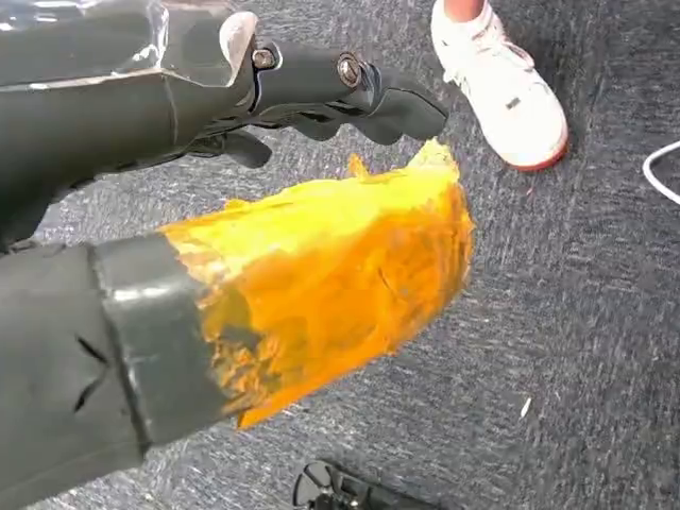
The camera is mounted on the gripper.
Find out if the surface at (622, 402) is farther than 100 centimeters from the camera No
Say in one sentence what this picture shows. It shows a dark grey robotic hand beside a grey part with a rough orange covering on its end, above a grey carpet where someone in a white shoe is standing.
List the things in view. Robotic hand, orange-covered grey part, white shoe, white cable, black object, grey carpet
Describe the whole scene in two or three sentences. A dark grey robotic hand and a thick grey tube-like part, its end covered in rough, bright orange material, reach in from the left over a grey carpet. A person's foot in a white shoe is at the top right, with a bit of white cable at the right edge. Part of a black object shows at the bottom.
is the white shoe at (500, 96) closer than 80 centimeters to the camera Yes
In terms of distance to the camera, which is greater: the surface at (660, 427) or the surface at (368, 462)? The surface at (368, 462)
